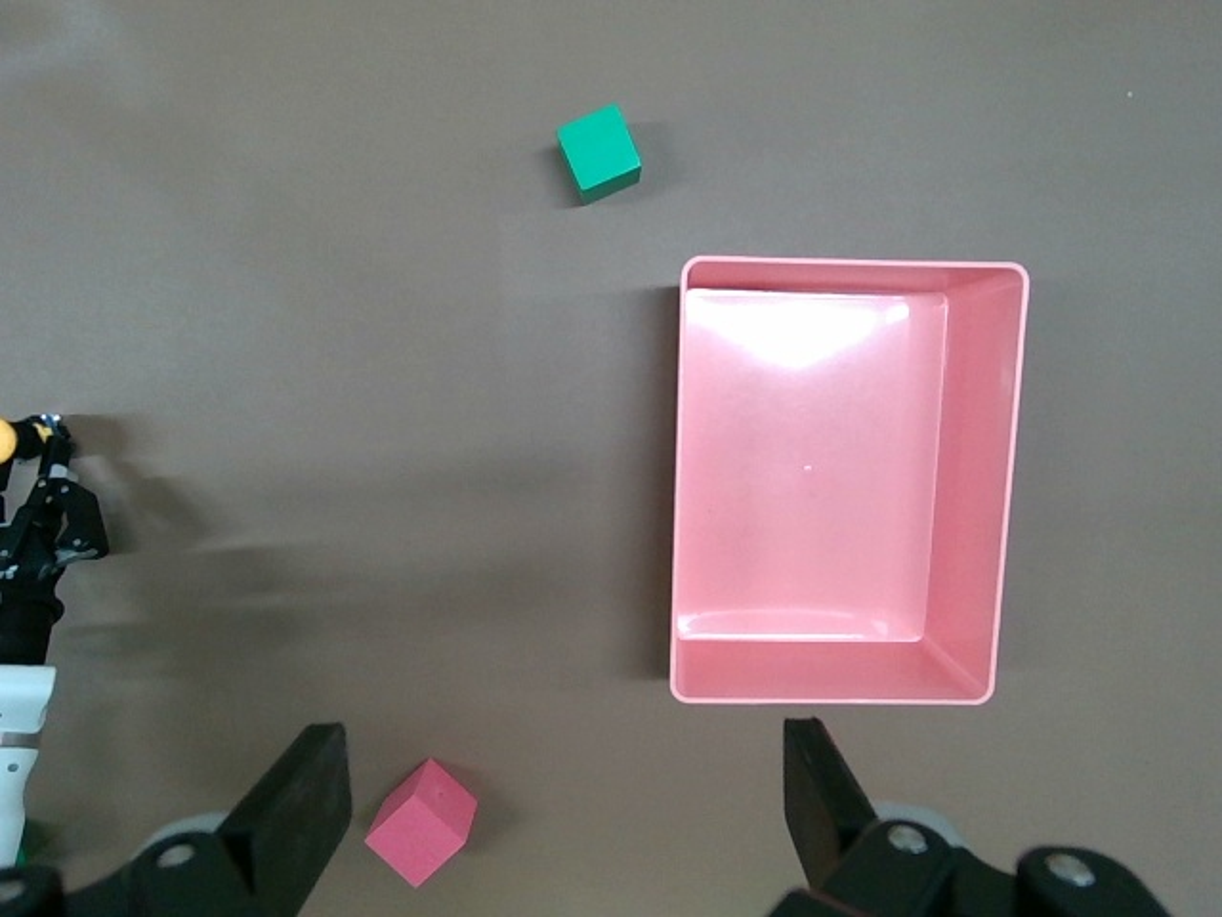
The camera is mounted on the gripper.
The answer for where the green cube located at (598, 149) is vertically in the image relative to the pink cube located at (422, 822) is up.
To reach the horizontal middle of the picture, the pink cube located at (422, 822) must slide right.
